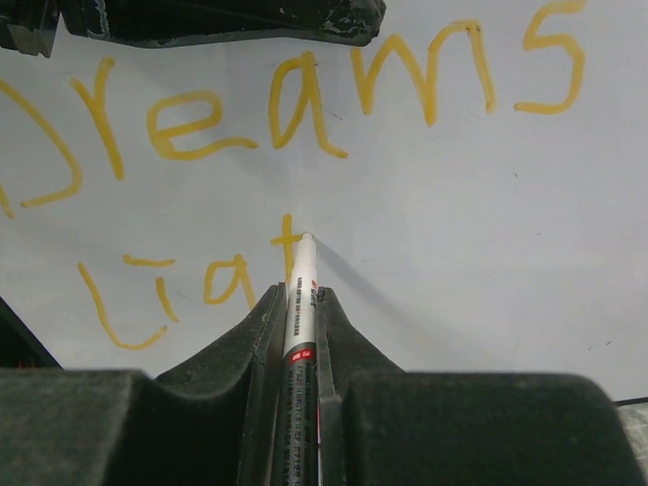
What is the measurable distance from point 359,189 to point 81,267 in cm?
13.0

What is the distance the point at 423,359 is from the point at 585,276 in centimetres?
9.6

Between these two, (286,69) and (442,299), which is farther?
(442,299)

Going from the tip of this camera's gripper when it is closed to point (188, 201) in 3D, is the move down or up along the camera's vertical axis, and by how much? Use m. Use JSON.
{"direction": "up", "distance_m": 0.035}

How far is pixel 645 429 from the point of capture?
312mm

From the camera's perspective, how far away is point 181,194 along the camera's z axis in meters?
0.18

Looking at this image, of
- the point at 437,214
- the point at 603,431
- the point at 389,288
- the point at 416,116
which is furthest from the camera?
the point at 389,288

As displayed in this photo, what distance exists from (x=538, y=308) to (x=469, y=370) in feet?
0.19

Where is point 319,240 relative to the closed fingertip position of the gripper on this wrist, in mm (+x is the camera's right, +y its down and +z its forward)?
(5, -19, 48)

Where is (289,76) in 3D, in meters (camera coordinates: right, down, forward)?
(-0.012, -0.058, 0.152)

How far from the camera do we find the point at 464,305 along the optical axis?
22.9 cm

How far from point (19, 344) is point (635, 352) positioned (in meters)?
0.43

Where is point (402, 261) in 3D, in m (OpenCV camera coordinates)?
(0.037, 0.009, 0.207)

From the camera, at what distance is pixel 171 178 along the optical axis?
173 mm

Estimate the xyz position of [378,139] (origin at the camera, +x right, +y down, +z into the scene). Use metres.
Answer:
(0.021, -0.040, 0.169)

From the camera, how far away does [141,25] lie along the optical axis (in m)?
0.12

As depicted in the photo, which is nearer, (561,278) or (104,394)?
(104,394)

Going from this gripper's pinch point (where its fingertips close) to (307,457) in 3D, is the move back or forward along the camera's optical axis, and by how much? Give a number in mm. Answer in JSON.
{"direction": "back", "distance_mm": 63}

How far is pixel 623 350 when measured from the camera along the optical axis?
0.26 m

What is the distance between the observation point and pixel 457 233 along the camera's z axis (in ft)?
0.65

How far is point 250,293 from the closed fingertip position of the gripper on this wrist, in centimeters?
7.1

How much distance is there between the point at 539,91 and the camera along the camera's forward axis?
0.16 metres

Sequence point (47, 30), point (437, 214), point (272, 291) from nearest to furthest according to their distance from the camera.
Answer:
point (47, 30), point (272, 291), point (437, 214)

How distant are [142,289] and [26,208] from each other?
5.9 cm

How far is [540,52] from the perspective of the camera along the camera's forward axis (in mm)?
152

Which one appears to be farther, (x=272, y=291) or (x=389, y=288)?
(x=389, y=288)

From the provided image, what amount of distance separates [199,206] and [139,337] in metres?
0.09
